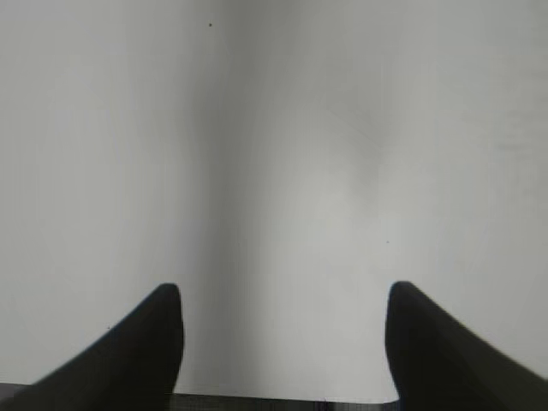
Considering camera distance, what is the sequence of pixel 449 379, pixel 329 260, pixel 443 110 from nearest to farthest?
pixel 449 379 < pixel 443 110 < pixel 329 260

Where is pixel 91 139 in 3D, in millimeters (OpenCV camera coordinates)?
(-133, -38, 309)

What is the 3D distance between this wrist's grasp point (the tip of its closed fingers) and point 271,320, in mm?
212

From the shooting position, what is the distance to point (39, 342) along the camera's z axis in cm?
35.6

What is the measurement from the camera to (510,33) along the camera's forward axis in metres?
0.256

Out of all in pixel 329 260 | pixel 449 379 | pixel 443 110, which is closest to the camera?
pixel 449 379

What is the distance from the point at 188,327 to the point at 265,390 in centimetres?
7.8

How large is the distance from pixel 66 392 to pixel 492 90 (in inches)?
10.83

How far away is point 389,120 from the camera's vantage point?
27.7 cm

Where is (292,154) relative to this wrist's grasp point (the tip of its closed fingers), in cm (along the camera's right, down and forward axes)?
(1.0, -6.1, 17.1)

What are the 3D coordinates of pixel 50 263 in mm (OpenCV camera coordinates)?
(-178, 57, 338)

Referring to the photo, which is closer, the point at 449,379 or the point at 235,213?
the point at 449,379

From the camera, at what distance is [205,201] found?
308 millimetres

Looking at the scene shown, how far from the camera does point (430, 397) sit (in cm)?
9.1

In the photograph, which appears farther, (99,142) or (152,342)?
(99,142)

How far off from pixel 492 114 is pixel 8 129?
338 millimetres

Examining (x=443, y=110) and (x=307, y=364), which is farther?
(x=307, y=364)

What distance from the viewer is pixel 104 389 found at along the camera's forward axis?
0.239ft

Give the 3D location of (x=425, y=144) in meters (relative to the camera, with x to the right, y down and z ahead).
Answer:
(0.099, -0.031, 0.277)

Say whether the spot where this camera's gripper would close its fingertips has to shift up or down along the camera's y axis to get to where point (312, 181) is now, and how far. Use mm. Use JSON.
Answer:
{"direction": "up", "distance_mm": 42}

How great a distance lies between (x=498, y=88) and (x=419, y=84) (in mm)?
48

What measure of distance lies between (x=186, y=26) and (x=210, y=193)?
114 millimetres

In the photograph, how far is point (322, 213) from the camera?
29.7 centimetres

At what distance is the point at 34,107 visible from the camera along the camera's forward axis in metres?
0.309

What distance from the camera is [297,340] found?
322 mm

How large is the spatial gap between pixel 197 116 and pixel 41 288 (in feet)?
0.639

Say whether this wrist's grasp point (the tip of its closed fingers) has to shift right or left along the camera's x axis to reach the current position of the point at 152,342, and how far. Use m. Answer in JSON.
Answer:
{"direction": "left", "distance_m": 0.030}
